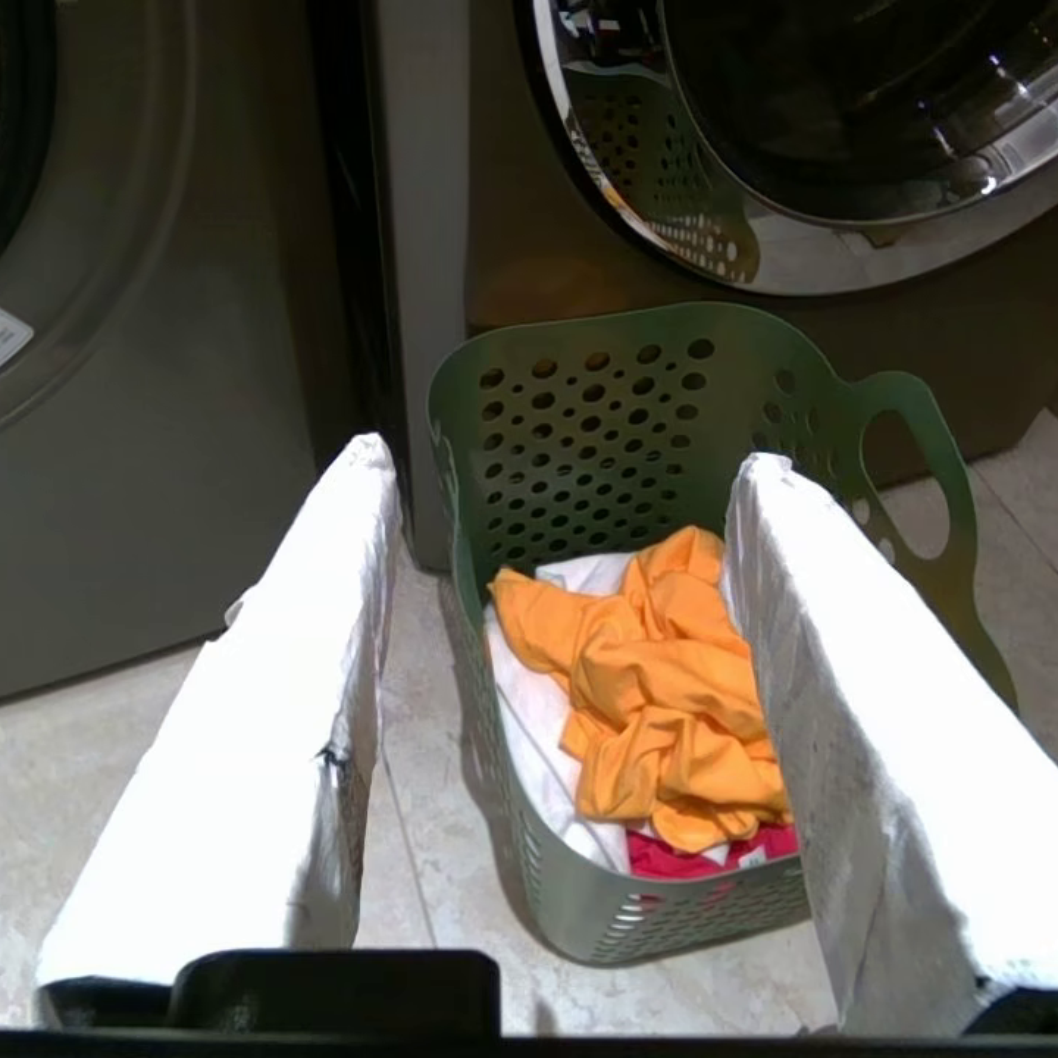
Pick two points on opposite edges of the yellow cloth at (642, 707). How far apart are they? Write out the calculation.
Real size ≈ 18.4 cm
Edge pixels: (614, 596), (678, 849)
Apparent size = √((678 - 614)² + (849 - 596)²) = 261 px
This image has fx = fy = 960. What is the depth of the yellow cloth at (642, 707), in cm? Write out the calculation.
Distance = focal length × real size / apparent size = 960 × 18.4 / 261 = 67.7 cm
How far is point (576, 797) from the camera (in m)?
0.67
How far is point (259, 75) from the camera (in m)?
0.50
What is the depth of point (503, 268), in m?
0.62
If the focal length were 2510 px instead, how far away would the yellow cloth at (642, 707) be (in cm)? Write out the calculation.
Distance = focal length × real size / apparent size = 2510 × 18.4 / 261 = 177.0 cm
